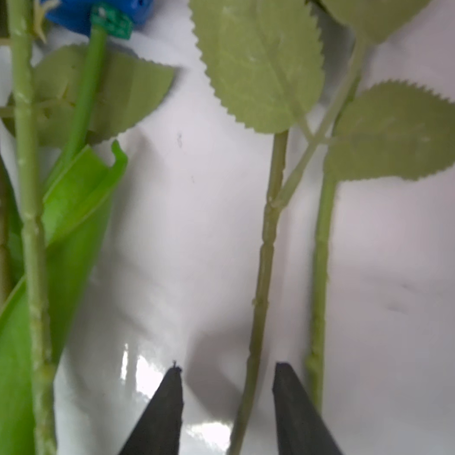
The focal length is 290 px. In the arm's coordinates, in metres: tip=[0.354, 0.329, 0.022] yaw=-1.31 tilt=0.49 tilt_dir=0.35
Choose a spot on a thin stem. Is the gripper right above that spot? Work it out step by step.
Thin stem: at (262, 266)
Going straight down, the gripper lands at: (228, 379)
Error right in the image ≈ 0.011 m
Error up in the image ≈ 0.037 m
Image right, in the arm's axes = (cos(yaw), sin(yaw)) = (cos(-1.31), sin(-1.31)) = (0.258, -0.966)
Image up, in the arm's axes = (-sin(yaw), cos(yaw)) = (0.966, 0.258)
Move = error right × image right + error up × image up = 0.011 × (0.258, -0.966) + 0.037 × (0.966, 0.258) = (0.039, -0.001) m
New position = tip + move = (0.354, 0.329) + (0.039, -0.001) = (0.393, 0.328) m
Length of the move = √(0.039² + (-0.001)²) = 0.039 m
Lined up (within 0.02 m)? 0.039 ≥ 0.02, so no
